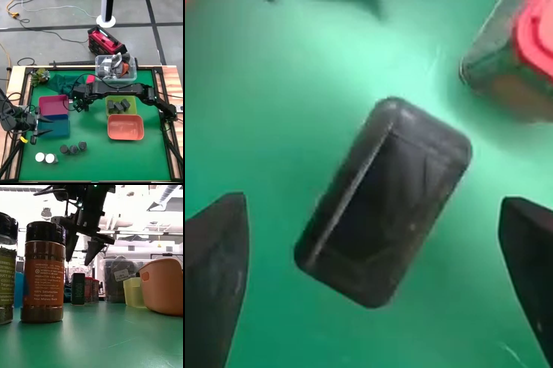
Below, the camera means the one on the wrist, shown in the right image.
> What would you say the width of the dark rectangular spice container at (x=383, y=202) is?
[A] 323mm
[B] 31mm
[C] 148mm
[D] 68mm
B
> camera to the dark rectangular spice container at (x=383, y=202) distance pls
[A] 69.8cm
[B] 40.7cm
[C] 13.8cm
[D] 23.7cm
C
